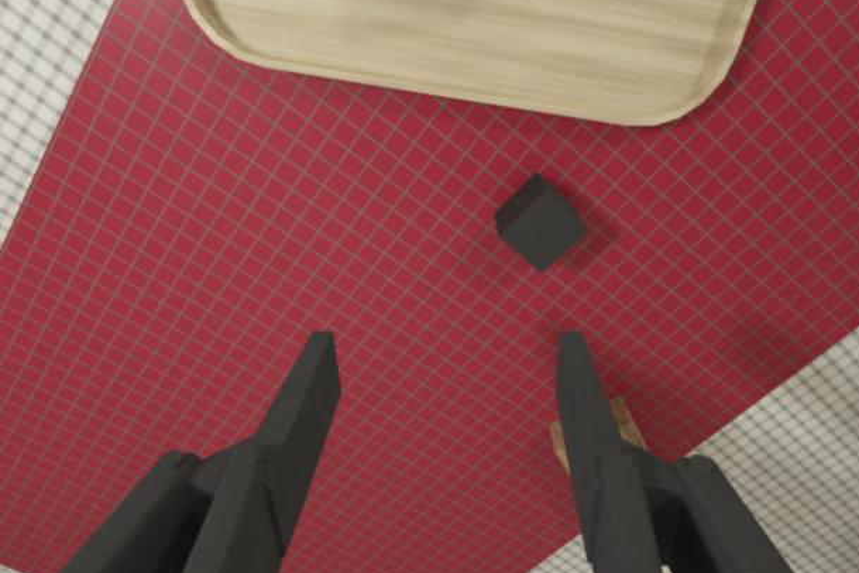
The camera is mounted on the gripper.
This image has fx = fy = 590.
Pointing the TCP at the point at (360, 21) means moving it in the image up.
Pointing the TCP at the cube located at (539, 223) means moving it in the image up.
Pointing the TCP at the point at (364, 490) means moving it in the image down.
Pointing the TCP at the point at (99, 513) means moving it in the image down.
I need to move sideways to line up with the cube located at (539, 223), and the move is 3.3 centimetres right.
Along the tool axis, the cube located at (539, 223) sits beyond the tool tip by 8.1 centimetres.
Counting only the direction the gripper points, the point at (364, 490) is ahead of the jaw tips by 10.7 centimetres.
